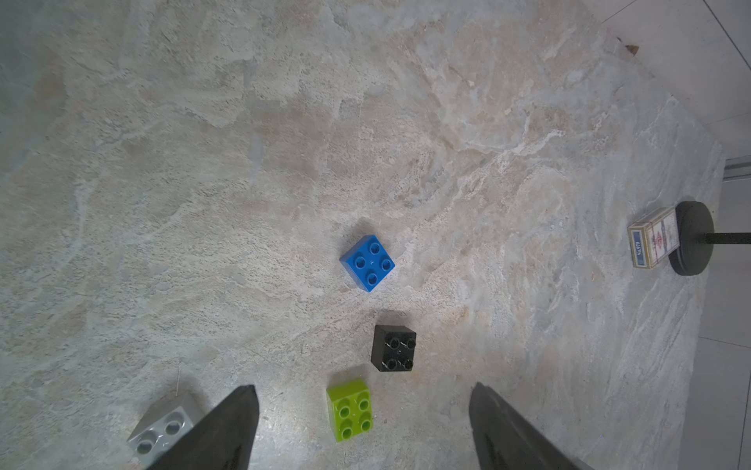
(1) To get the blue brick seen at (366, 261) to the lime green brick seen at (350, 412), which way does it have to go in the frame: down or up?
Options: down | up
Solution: down
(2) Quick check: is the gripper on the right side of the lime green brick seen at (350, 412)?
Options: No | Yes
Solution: Yes
